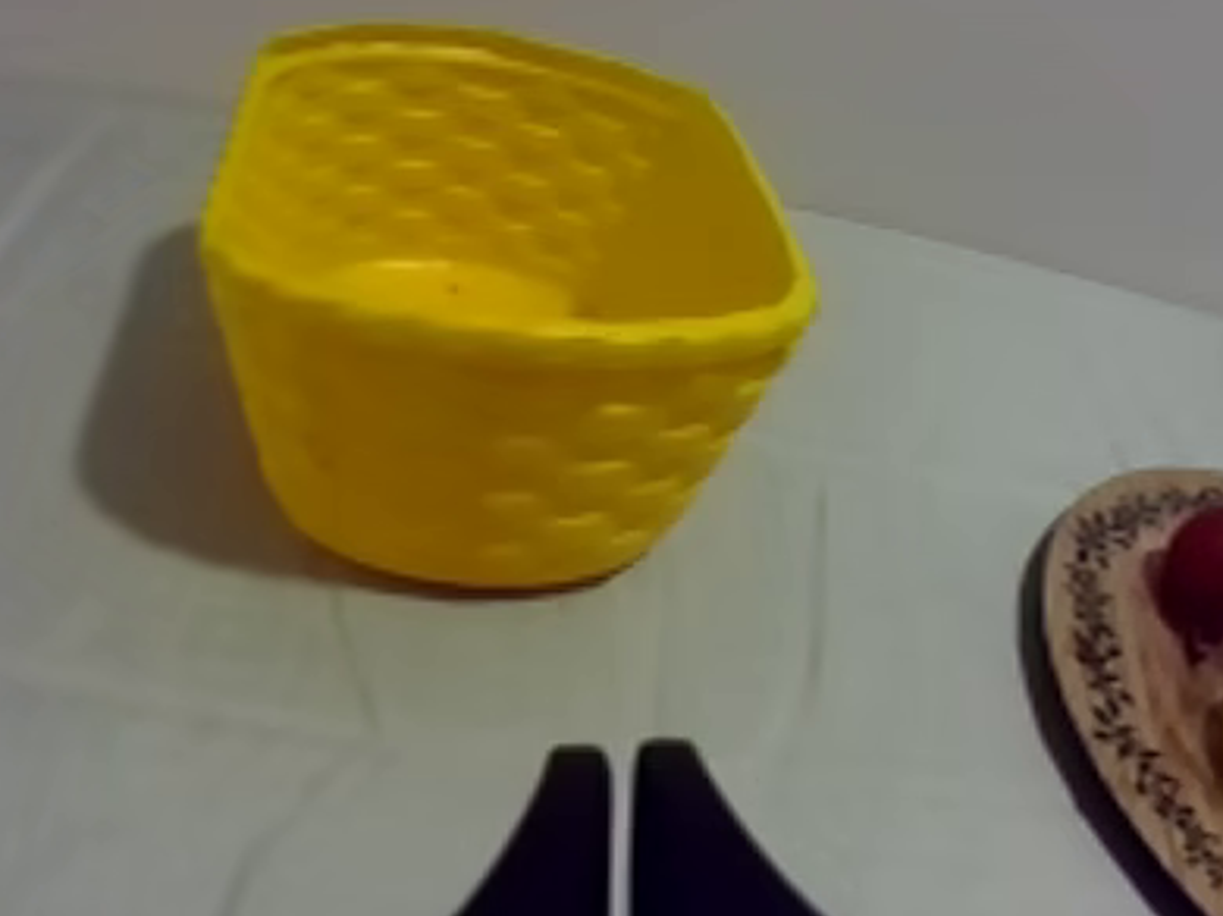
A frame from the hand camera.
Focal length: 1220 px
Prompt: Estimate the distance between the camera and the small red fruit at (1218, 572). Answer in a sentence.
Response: Its depth is about 17.7 inches.

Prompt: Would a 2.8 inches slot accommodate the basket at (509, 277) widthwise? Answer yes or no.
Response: no

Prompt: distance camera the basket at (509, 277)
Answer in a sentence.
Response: I'd estimate 21.4 inches.

